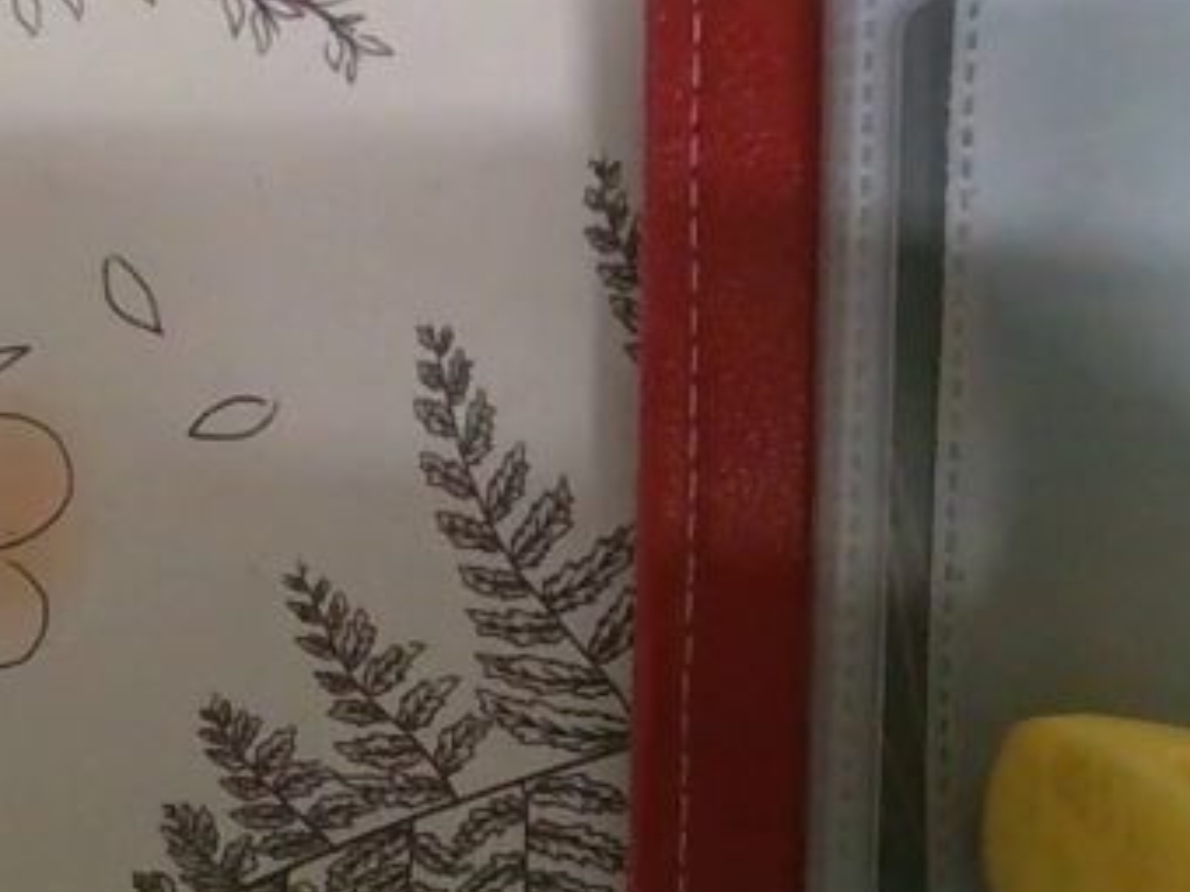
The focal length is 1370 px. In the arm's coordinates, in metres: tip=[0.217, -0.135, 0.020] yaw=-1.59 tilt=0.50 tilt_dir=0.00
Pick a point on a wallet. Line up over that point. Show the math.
Wallet: at (841, 648)
Going straight down, the gripper lands at: (423, 732)
Gap right in the picture ≈ 0.029 m
Gap up in the picture ≈ 0.009 m
Picture right, in the arm's axes = (cos(yaw), sin(yaw)) = (cos(-1.59), sin(-1.59)) = (-0.019, -1.000)
Picture up, in the arm's axes = (-sin(yaw), cos(yaw)) = (1.000, -0.019)
Move = gap right × picture right + gap up × picture up = 0.029 × (-0.019, -1.000) + 0.009 × (1.000, -0.019) = (0.008, -0.029) m
Target = tip + move = (0.217, -0.135) + (0.008, -0.029) = (0.225, -0.164) m
Distance to move = √(0.008² + (-0.029)²) = 0.030 m
Lined up to begin with (within 0.02 m)? 0.030 ≥ 0.02, so no
